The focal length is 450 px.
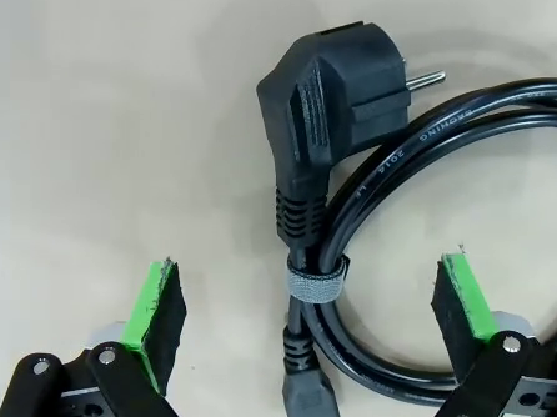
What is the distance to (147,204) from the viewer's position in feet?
0.527

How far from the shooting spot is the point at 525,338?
0.320ft

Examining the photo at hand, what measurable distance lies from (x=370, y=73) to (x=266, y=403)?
0.159m

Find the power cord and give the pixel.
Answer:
[330,103]

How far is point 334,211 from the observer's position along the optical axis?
14.2 centimetres

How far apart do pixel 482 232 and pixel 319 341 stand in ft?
0.254

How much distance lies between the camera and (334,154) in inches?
4.77

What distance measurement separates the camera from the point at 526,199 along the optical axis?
16.1 cm

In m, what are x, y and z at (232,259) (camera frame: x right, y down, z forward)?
(-0.017, 0.019, 0.169)

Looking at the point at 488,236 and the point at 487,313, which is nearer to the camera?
the point at 487,313

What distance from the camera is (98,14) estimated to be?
13.4 centimetres

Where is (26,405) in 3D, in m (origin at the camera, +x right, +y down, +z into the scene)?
(-0.056, 0.044, 0.083)

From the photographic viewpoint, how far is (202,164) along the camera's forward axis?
155 mm

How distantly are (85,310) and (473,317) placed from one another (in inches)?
5.97

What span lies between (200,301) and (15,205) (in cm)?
8.4

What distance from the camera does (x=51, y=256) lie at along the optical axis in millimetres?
169

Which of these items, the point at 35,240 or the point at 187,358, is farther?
the point at 187,358

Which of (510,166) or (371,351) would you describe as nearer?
(510,166)
